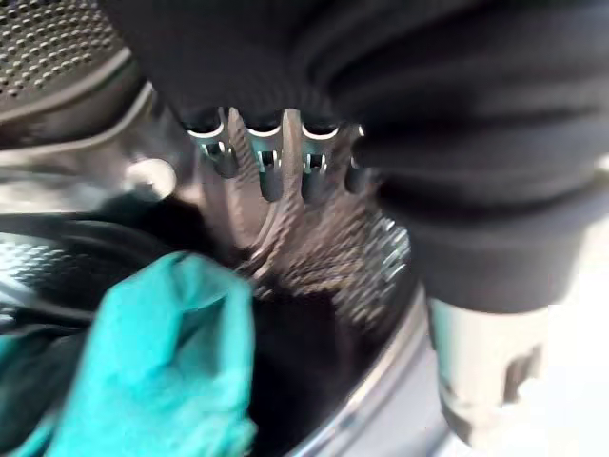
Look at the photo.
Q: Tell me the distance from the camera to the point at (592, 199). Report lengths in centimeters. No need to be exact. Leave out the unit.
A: 8
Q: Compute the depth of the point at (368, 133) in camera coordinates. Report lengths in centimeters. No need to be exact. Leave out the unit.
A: 9
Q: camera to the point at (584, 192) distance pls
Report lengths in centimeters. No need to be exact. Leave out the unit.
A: 8
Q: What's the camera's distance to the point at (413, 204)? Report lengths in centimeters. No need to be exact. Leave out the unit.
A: 9
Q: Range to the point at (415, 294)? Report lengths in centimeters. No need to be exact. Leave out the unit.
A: 18
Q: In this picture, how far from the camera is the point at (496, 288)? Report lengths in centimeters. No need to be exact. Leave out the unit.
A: 9
